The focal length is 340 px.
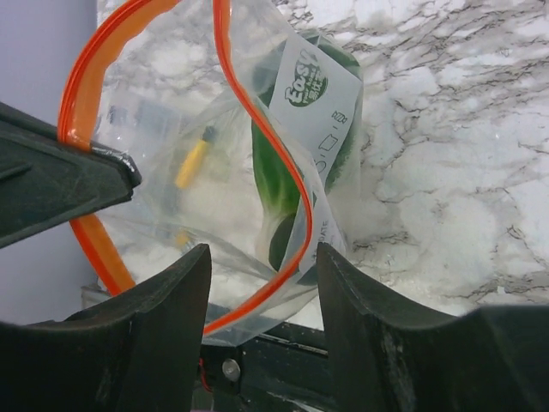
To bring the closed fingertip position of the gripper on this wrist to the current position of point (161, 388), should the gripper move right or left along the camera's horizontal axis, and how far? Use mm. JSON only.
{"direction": "left", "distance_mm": 22}

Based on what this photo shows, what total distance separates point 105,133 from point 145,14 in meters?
0.51

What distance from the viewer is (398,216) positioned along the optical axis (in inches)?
13.04

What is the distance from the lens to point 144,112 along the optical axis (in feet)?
1.66

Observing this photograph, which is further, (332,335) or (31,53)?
(31,53)

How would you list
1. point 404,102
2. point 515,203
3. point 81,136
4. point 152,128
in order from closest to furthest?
point 81,136
point 515,203
point 404,102
point 152,128

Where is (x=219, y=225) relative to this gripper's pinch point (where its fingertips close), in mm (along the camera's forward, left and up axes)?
(308, 72, -4)

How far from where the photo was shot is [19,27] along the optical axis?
21.46 inches

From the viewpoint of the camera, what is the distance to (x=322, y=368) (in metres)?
0.38

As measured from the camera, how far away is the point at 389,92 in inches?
13.06

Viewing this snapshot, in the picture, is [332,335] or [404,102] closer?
[332,335]

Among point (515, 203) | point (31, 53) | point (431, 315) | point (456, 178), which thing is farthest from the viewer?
point (31, 53)

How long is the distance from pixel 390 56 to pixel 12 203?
33.0cm

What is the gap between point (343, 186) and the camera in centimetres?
36.1

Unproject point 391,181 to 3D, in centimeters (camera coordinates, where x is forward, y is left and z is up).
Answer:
(33.4, -11.4, 2.6)

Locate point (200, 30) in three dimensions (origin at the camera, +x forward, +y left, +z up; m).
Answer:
(0.465, 0.106, 0.247)

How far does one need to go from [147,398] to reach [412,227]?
11.73 inches

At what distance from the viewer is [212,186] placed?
18.16 inches

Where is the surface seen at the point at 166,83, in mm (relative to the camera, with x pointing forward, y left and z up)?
(504, 165, 187)

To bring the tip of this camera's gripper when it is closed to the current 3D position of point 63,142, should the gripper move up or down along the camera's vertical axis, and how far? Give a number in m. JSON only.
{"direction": "up", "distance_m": 0.044}

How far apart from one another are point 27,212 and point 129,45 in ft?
1.73

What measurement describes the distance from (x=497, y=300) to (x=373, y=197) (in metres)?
0.14

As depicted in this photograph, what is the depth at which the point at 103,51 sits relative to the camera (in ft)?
0.41

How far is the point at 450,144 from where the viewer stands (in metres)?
0.30

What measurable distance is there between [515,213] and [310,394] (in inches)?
11.34

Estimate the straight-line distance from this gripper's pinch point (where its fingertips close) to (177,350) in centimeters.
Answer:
6.3

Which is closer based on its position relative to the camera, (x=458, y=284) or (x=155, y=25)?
(x=458, y=284)
